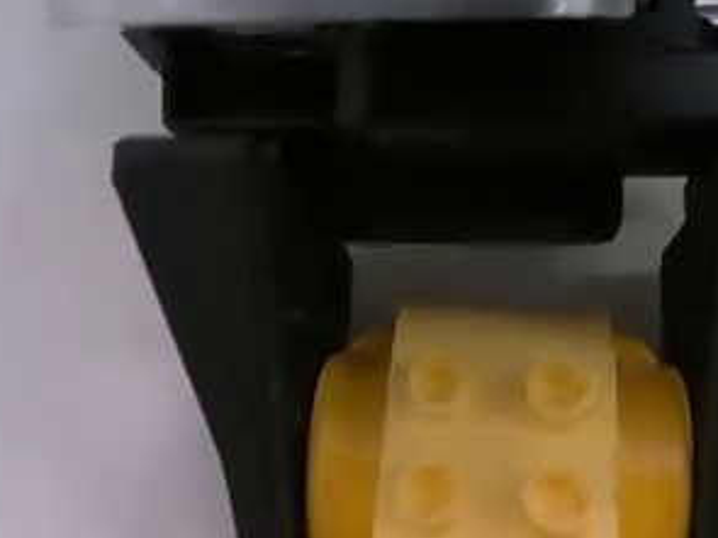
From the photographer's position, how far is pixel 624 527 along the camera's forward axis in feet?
0.407

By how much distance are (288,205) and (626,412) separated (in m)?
0.055

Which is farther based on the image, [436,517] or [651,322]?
[651,322]

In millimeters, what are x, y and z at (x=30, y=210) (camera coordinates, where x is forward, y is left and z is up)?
(218, 71, 12)

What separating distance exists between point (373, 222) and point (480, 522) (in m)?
0.067

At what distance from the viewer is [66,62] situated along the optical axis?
0.248 meters

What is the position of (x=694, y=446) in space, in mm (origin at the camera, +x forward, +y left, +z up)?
(125, -46, -24)

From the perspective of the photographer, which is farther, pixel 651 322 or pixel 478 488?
pixel 651 322

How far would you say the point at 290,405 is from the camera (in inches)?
5.23

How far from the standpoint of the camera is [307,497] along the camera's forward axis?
0.135 meters

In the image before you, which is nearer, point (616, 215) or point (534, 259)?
point (616, 215)

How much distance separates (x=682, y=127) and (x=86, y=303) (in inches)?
5.05

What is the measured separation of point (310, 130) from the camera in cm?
12.8

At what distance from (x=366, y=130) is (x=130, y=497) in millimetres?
85

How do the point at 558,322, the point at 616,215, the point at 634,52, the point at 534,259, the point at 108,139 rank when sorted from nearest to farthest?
the point at 634,52 → the point at 558,322 → the point at 616,215 → the point at 534,259 → the point at 108,139

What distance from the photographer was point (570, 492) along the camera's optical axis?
0.399 ft

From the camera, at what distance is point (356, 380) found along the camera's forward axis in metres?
0.140

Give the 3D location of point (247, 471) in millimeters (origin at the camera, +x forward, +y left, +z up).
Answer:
(134, 16, -29)

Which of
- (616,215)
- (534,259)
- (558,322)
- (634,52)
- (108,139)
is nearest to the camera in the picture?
(634,52)

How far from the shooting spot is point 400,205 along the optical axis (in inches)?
6.71

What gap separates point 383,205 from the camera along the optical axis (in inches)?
6.71

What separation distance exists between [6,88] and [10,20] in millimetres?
26

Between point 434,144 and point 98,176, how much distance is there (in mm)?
117
